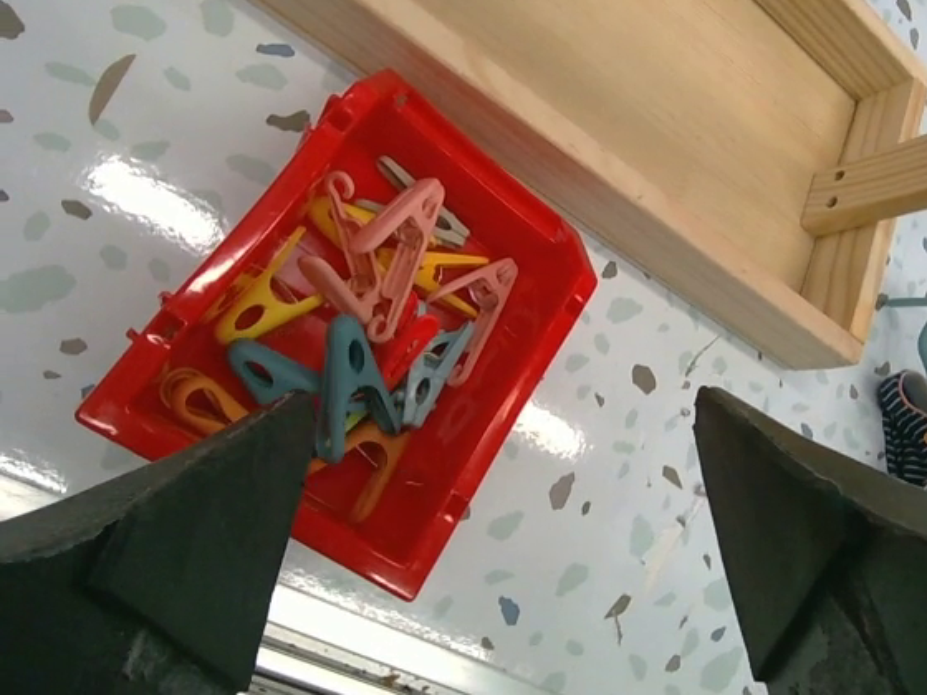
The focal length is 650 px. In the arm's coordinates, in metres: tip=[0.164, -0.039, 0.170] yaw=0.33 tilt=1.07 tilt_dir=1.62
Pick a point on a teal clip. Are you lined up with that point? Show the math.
Teal clip: pixel (427, 373)
Going straight down, the gripper lands at: (366, 407)
Error right in the image ≈ 0.024 m
Error up in the image ≈ 0.015 m
Image right, in the arm's axes = (cos(yaw), sin(yaw)) = (cos(0.33), sin(0.33)) = (0.946, 0.324)
Image up, in the arm's axes = (-sin(yaw), cos(yaw)) = (-0.324, 0.946)
Move = error right × image right + error up × image up = 0.024 × (0.946, 0.324) + 0.015 × (-0.324, 0.946) = (0.018, 0.022) m
Target = tip + move = (0.164, -0.039) + (0.018, 0.022) = (0.182, -0.017) m
Distance to move = √(0.018² + 0.022²) = 0.028 m
Lined up (within 0.02 m)? 0.028 ≥ 0.02, so no
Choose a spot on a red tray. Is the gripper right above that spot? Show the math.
Red tray: pixel (517, 359)
Going straight down, the gripper lands at: (366, 407)
Error right in the image ≈ 0.048 m
Error up in the image ≈ 0.020 m
Image right, in the arm's axes = (cos(yaw), sin(yaw)) = (cos(0.33), sin(0.33)) = (0.946, 0.324)
Image up, in the arm's axes = (-sin(yaw), cos(yaw)) = (-0.324, 0.946)
Move = error right × image right + error up × image up = 0.048 × (0.946, 0.324) + 0.020 × (-0.324, 0.946) = (0.039, 0.034) m
Target = tip + move = (0.164, -0.039) + (0.039, 0.034) = (0.203, -0.005) m
Distance to move = √(0.039² + 0.034²) = 0.052 m
Lined up (within 0.02 m)? 0.052 ≥ 0.02, so no
